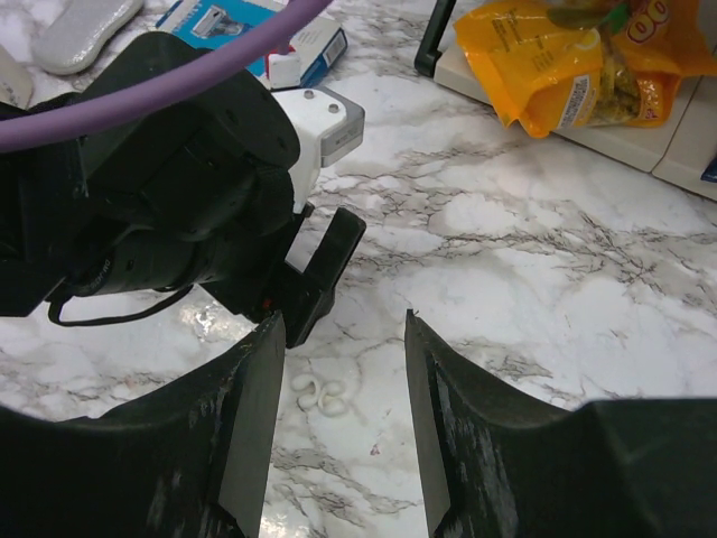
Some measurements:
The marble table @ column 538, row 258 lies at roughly 390 millimetres from the camera.
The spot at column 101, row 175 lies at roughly 156 millimetres from the camera.
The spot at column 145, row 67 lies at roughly 147 millimetres from the camera.
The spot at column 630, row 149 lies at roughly 394 millimetres from the camera.
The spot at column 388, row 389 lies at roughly 359 millimetres from the camera.
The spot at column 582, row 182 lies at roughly 413 millimetres from the camera.
